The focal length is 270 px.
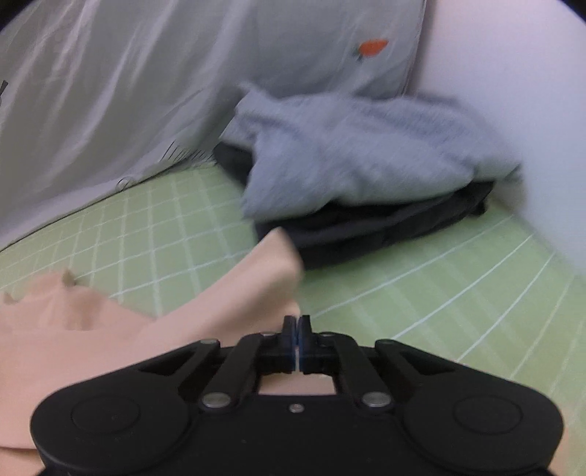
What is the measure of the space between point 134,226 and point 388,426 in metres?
0.333

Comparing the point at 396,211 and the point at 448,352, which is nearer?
the point at 448,352

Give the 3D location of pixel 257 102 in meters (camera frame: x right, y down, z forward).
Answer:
(-0.041, -0.149, 0.234)

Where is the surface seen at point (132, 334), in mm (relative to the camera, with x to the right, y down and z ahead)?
(-134, 63, 182)

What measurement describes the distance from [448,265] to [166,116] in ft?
1.316

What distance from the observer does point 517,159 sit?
0.235m

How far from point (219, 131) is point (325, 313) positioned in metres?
0.304

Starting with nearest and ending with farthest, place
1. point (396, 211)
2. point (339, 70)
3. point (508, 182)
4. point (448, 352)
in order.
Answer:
point (448, 352)
point (396, 211)
point (508, 182)
point (339, 70)

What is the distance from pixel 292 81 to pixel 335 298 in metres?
0.321

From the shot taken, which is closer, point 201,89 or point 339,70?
point 201,89

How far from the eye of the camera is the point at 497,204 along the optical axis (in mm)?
349

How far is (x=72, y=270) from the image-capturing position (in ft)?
0.766

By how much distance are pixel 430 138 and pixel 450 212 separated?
0.086 meters

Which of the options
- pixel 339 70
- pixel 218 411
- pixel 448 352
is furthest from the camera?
pixel 339 70

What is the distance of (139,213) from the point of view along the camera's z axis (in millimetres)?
307

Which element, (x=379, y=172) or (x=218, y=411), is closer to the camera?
(x=218, y=411)

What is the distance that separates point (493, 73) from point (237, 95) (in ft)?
1.289

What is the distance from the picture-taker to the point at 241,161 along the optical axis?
0.930 ft

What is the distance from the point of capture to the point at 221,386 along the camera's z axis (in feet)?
0.197

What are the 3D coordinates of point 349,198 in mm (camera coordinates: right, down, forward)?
(38, -43, 198)

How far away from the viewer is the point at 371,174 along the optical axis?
194mm

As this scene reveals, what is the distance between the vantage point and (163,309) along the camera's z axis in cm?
20.7

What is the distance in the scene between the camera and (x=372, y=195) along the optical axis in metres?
0.204
